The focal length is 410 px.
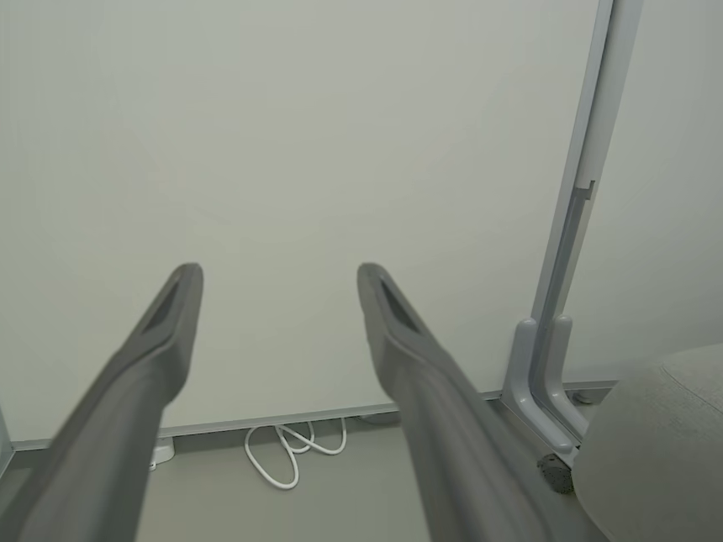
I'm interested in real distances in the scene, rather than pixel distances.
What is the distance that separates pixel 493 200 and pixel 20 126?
0.706 m

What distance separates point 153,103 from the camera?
49.6 cm

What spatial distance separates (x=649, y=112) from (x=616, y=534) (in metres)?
0.646

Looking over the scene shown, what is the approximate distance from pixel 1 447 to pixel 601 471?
886 mm

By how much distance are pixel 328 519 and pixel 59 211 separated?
0.619 meters

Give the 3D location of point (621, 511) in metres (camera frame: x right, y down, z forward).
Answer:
(0.311, 0.289, 0.549)

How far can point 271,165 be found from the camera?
57.7 centimetres

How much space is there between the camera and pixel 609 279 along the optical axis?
2.843 feet

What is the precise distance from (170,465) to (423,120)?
0.728 meters

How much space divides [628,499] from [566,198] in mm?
456

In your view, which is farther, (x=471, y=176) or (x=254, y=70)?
(x=471, y=176)

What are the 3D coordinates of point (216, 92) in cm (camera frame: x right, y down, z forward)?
(-19.1, -24.1, 51.6)

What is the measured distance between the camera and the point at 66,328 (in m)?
0.568

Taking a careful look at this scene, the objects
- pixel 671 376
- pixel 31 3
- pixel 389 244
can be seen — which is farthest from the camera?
pixel 389 244

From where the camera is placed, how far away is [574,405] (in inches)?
35.24

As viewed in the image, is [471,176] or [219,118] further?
[471,176]

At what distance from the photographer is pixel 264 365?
700mm

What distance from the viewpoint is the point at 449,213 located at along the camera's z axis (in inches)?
27.53

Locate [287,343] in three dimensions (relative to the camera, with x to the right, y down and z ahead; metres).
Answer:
(-0.124, 0.122, 0.697)

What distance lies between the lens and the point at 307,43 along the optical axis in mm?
530

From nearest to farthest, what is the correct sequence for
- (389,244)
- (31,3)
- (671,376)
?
(31,3), (671,376), (389,244)

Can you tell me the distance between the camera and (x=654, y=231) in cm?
85.4

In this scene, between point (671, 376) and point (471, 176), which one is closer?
point (671, 376)
